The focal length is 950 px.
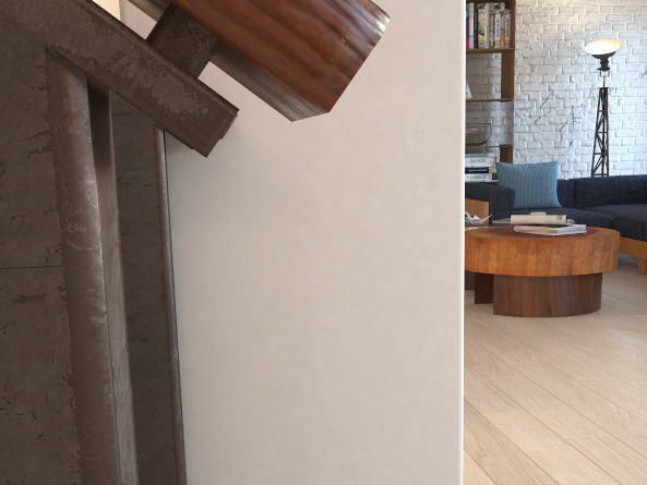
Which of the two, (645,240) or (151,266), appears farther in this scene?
(645,240)

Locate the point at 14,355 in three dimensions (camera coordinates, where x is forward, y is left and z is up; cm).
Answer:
(29, 9, -3)

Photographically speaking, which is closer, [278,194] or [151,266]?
[151,266]

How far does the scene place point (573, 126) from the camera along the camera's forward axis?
9156 mm

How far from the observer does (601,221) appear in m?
7.38

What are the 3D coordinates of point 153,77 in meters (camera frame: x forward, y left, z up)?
(0.29, 0.05, 0.05)

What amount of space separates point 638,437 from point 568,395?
573 millimetres

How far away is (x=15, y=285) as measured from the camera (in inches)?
11.3

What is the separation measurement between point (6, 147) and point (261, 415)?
1.07 meters

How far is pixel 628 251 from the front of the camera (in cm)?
720

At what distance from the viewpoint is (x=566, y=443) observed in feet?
10.3

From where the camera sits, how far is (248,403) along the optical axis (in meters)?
1.31

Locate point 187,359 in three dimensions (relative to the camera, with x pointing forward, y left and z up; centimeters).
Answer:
(129, 19, -16)

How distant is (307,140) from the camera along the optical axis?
1287 mm

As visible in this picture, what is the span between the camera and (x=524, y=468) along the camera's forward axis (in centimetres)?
290

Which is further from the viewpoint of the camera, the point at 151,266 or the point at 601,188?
the point at 601,188

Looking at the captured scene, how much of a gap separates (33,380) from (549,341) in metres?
4.64

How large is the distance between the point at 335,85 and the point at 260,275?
40.1 inches

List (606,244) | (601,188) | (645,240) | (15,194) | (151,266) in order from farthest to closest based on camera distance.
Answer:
(601,188)
(645,240)
(606,244)
(151,266)
(15,194)

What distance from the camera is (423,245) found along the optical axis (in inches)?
52.1

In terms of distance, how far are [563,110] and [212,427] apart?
831 centimetres

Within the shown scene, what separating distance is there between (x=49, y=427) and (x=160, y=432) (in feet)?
3.07

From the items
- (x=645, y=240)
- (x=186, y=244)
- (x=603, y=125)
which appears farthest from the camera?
(x=603, y=125)
